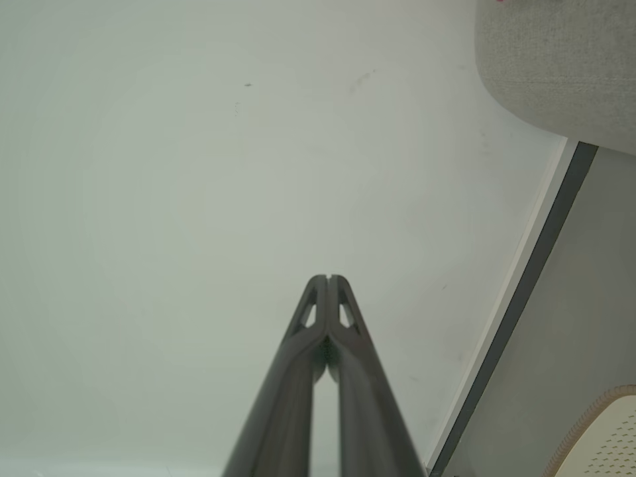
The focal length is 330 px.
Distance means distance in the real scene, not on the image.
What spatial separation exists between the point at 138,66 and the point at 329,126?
0.287 meters

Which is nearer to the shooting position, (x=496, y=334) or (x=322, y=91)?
(x=322, y=91)

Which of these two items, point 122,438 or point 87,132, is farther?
point 122,438

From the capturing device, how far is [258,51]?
48.0 cm

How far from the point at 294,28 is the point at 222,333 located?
0.574 metres

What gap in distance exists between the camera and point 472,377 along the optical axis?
2.514 feet

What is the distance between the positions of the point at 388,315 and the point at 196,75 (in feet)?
1.828

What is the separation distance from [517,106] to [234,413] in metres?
0.866

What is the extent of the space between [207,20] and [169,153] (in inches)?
7.79

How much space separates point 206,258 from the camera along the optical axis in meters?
0.617

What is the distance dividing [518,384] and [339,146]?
0.643 m

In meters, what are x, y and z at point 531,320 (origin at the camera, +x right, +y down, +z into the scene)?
(0.458, 0.175, 0.658)

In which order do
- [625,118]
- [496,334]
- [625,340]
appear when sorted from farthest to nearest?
1. [496,334]
2. [625,340]
3. [625,118]

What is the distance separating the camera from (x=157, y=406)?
0.783 m

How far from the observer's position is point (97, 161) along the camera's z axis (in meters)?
0.535

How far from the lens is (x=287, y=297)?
658mm

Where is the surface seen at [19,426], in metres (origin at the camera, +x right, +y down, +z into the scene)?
(-0.785, 0.492, 0.796)

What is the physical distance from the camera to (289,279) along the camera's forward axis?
640 millimetres

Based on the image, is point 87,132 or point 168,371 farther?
point 168,371

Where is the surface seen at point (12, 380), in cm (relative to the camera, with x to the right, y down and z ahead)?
(-71.6, 33.1, 72.4)

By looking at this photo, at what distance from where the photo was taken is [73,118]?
506 mm

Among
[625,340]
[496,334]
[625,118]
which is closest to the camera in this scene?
[625,118]

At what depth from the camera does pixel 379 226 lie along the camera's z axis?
0.598 m
